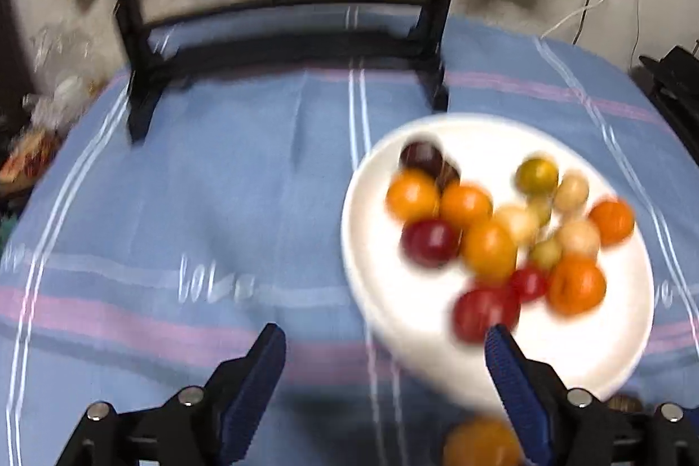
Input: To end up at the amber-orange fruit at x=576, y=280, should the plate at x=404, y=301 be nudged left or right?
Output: Right
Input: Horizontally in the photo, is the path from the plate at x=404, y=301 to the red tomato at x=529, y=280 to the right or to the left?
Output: Right
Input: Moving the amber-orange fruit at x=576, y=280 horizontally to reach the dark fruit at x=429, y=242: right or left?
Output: Left
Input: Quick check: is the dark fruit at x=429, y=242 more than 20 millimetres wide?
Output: Yes
